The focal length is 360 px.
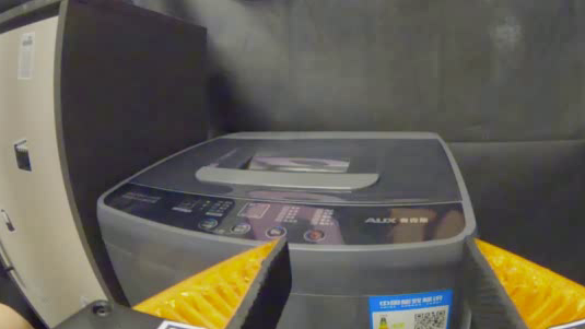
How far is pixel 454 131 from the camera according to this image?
2.049 feet

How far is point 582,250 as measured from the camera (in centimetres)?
63.6

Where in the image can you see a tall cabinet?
(37, 139)

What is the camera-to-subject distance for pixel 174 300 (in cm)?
11.1

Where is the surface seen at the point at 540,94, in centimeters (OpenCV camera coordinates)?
(47.7, -14.5, 56.2)

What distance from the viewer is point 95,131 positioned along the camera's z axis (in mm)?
346

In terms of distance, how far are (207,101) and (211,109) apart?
12.6 centimetres

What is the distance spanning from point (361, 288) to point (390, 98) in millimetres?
489

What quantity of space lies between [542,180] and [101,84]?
30.70 inches

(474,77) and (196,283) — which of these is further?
(474,77)

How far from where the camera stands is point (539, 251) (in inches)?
25.85

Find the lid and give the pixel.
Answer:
(305, 166)

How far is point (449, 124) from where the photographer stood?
2.043 feet

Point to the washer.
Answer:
(326, 314)

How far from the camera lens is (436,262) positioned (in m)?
0.219

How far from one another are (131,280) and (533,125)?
0.717m

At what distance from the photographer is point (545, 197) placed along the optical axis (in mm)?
618

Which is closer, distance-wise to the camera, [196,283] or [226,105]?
[196,283]

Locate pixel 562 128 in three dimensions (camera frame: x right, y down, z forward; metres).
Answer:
(0.535, -0.065, 0.568)

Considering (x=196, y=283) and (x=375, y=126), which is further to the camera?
(x=375, y=126)
